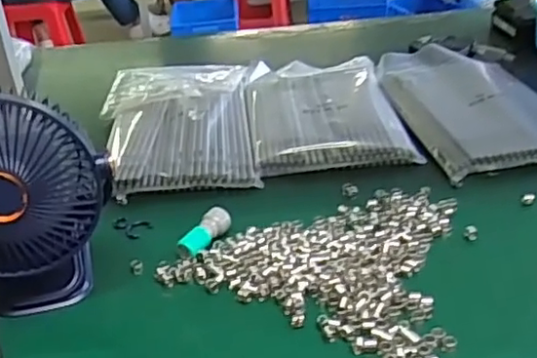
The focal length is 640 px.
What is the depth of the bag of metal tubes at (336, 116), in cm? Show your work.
Opposite edges: (256, 164), (418, 150)
True size ≈ 21.2 cm
Apparent size = √((418 - 256)² + (164 - 150)²) = 163 px
Distance from the camera = focal length · true size / apparent size = 640 · 21.2 / 163 = 83.2 cm
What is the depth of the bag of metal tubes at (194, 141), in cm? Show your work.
Opposite edges: (99, 116), (248, 116)
True size ≈ 18.9 cm
Apparent size = 248 - 99 = 149 px
Distance from the camera = focal length · true size / apparent size = 640 · 18.9 / 149 = 81.2 cm
